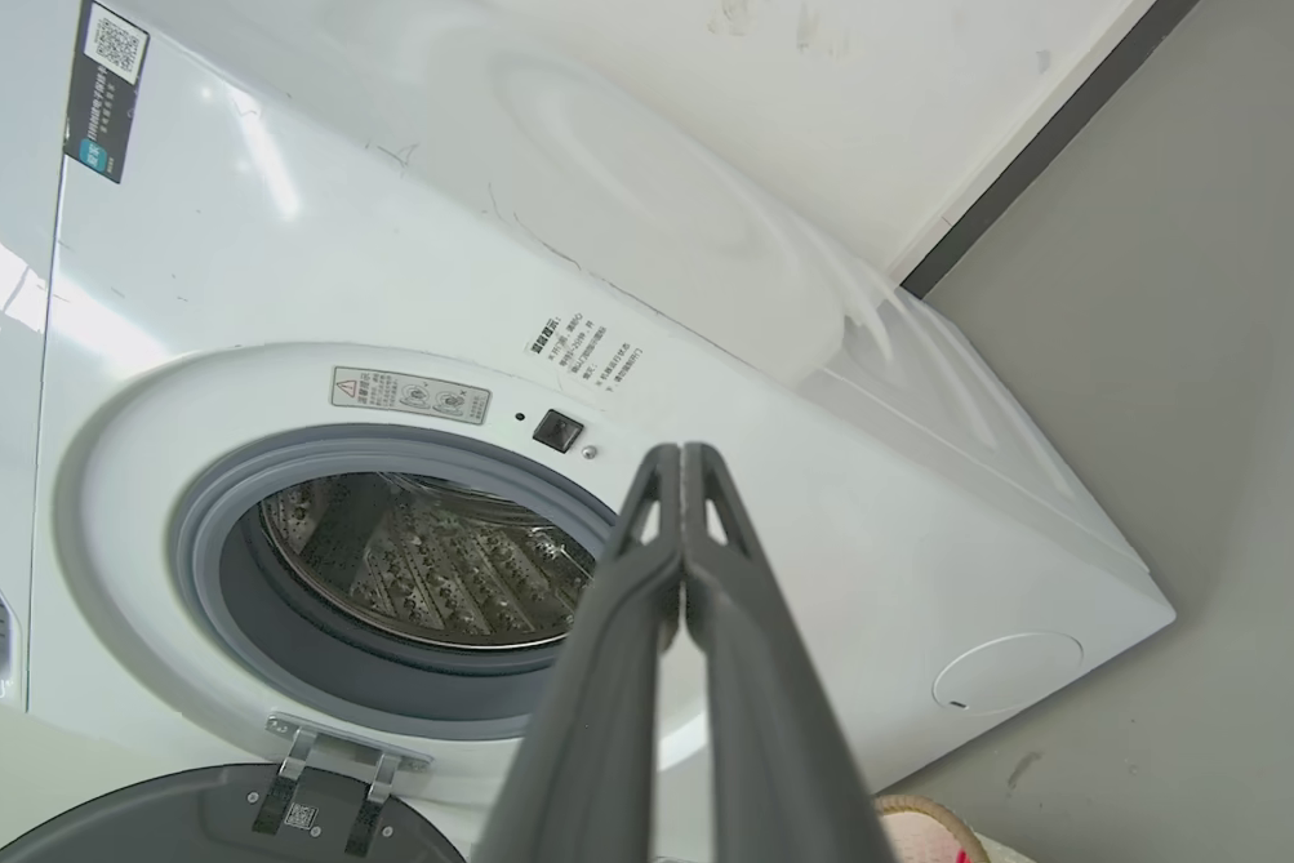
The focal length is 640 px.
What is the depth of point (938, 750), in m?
0.555
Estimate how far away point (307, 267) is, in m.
0.284
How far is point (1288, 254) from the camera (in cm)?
52.4
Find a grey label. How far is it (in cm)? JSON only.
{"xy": [382, 390], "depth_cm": 34.5}
